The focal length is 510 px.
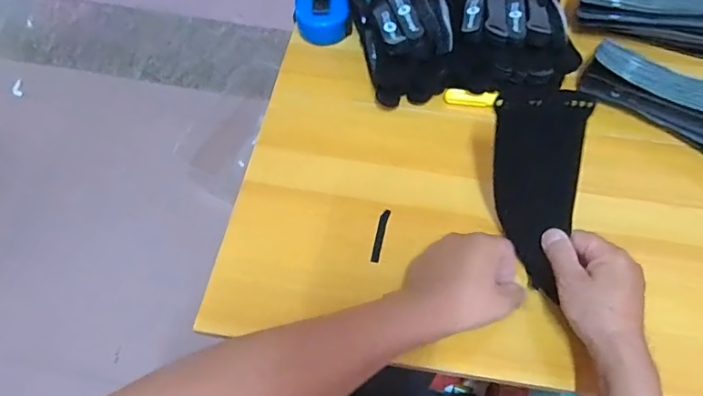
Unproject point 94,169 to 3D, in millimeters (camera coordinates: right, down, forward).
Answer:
(-560, -57, 1160)

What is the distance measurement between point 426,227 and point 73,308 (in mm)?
853

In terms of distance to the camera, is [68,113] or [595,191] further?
[68,113]

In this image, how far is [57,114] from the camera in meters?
1.230

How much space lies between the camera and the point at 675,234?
1.677 feet

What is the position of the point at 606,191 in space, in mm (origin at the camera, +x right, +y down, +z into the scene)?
(276, -6, 535)

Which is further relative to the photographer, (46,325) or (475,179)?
(46,325)

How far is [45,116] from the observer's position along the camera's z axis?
124.0 centimetres

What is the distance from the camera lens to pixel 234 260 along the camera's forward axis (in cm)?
49.5

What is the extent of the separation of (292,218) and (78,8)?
1.262 m

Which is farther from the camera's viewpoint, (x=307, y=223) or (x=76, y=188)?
(x=76, y=188)

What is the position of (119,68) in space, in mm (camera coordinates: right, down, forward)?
(-571, -316, 1331)

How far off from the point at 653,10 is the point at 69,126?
1164mm

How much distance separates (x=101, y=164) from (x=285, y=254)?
0.819 m

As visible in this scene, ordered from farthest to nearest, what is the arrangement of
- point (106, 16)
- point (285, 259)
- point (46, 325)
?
point (106, 16)
point (46, 325)
point (285, 259)

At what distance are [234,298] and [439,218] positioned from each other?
0.726ft

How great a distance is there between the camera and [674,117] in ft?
1.829

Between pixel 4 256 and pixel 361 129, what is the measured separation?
3.001 ft

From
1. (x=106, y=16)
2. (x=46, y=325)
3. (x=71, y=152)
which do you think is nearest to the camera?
(x=46, y=325)

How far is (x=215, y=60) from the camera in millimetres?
1358

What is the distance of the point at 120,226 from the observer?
3.535 feet

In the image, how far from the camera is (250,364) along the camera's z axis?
30.6 cm

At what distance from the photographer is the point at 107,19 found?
141.7 centimetres
